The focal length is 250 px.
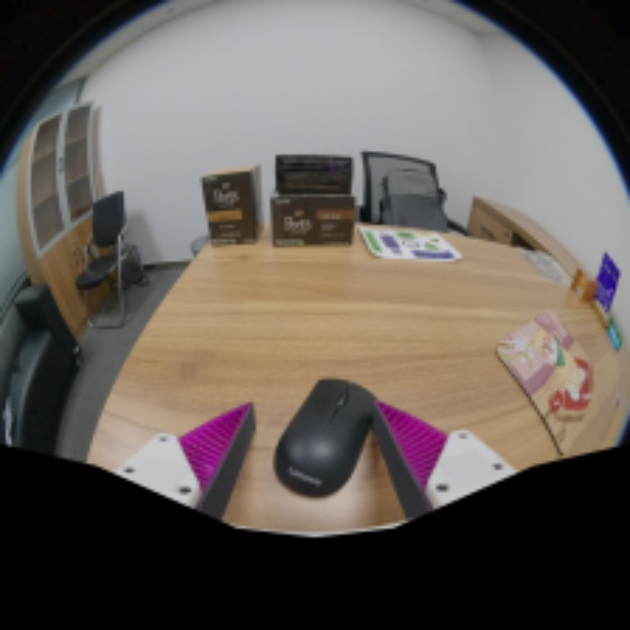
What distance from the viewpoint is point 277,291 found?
1.101 feet

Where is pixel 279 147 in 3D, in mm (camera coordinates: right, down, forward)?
(-224, -1045, 1281)

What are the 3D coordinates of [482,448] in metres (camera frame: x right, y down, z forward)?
(0.074, 0.060, 0.077)

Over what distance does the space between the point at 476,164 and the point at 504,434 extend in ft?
6.13

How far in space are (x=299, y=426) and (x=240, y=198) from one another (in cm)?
38.3

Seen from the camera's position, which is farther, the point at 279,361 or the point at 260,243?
the point at 260,243

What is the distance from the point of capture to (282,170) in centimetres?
36.1

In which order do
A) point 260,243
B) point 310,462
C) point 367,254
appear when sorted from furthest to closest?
point 260,243 → point 367,254 → point 310,462

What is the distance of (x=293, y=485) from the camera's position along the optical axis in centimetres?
13.7

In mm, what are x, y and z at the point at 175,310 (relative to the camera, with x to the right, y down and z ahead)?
(-194, -4, 304)

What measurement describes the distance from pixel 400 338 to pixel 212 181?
1.288 feet

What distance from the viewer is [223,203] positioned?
391 mm

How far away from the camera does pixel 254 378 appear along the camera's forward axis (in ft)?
0.75

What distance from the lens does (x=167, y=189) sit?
1.40m

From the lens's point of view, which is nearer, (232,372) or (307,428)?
(307,428)

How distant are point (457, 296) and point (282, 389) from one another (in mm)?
290

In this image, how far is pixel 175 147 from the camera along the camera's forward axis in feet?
3.92

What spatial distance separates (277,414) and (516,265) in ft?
2.01

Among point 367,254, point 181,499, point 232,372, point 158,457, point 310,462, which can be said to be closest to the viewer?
point 181,499

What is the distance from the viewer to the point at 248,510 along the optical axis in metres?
0.13

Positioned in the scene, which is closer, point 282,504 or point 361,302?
point 282,504

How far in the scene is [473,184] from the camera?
1.32 meters

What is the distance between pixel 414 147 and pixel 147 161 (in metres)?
1.91
